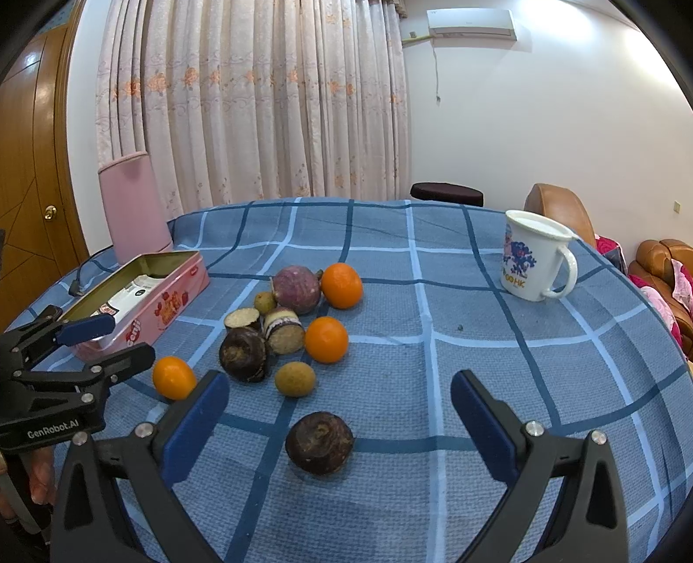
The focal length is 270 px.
1. I want to know how far the surface at (333, 85) is from the surface at (375, 184). (Unit: metres) Just the number.
0.913
2. Guess how far the surface at (333, 85) is from the lens. (Unit: metres) Just the number.
1.453
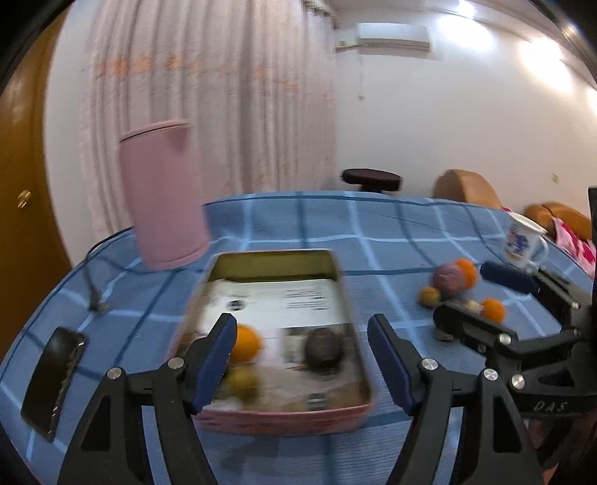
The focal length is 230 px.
3. I want to know how far the surface at (396, 318) is from the surface at (475, 238). (Unit: metres) Just the number.
0.360
4. Guess how far the surface at (117, 346) is from the lens. (Unit: metres) Just the number.
0.179
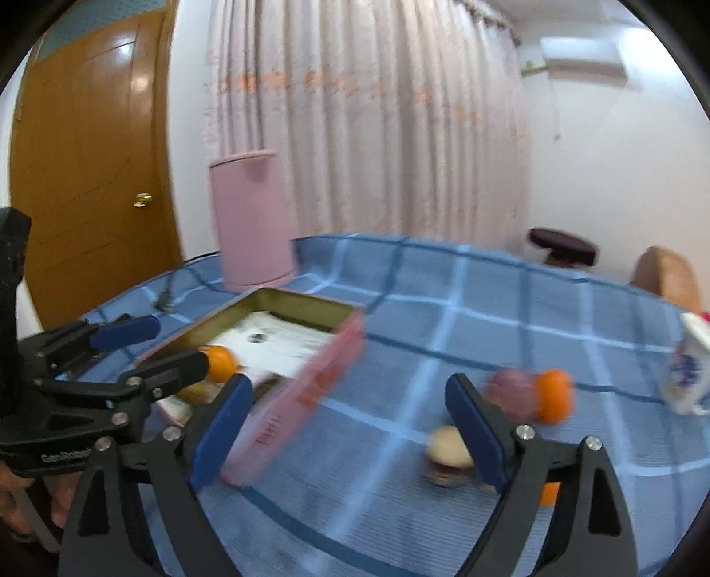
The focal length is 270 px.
5. I want to know how far the surface at (540, 286) is from the surface at (242, 505). (Unit: metres) Just the number.
0.430
6. Guess how far the surface at (242, 505) is from the lens. (Unit: metres) Just the number.
0.133
